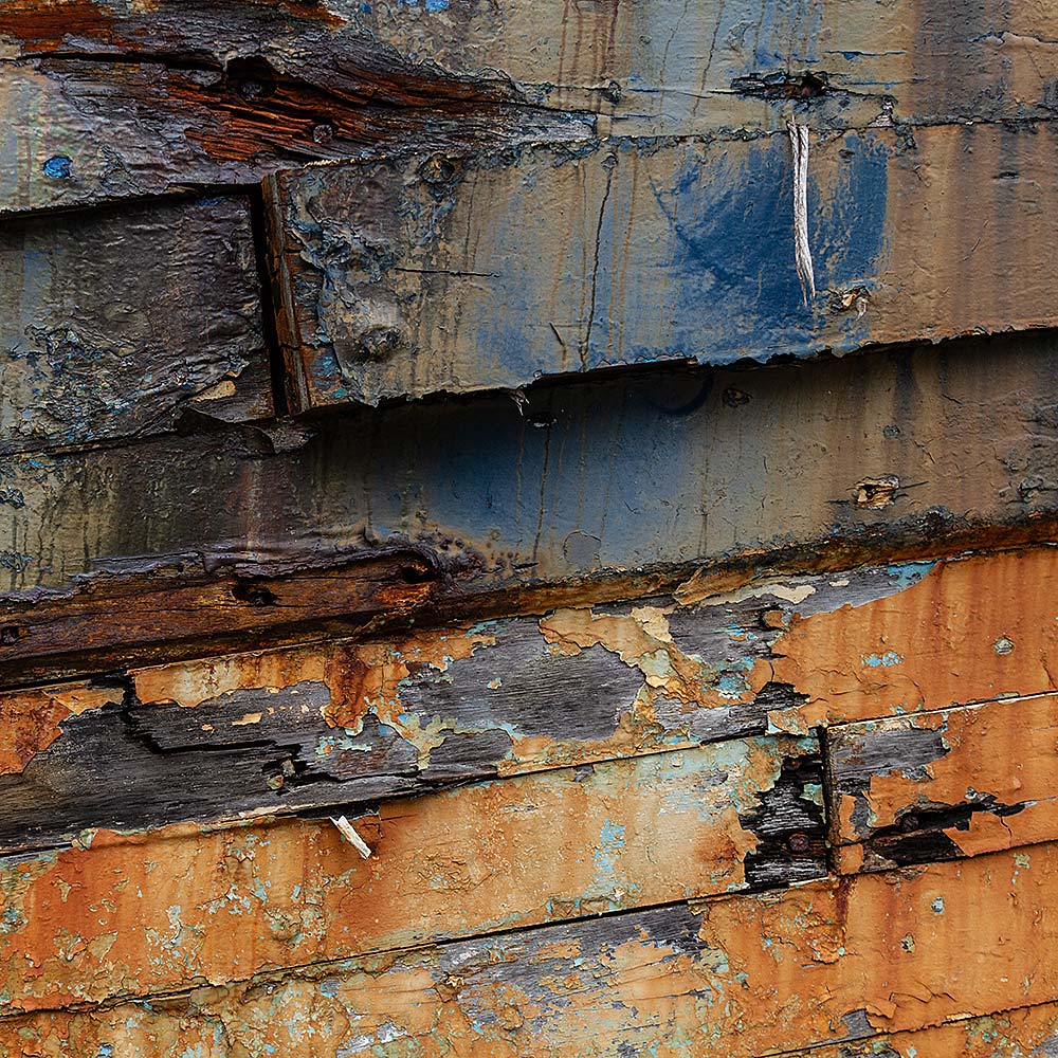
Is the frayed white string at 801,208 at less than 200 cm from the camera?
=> yes
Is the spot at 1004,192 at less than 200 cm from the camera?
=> yes
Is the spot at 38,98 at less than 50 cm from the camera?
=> no
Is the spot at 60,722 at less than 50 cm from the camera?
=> no
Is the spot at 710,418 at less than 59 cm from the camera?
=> no
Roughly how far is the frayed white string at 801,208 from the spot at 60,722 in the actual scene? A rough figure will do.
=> 61 cm
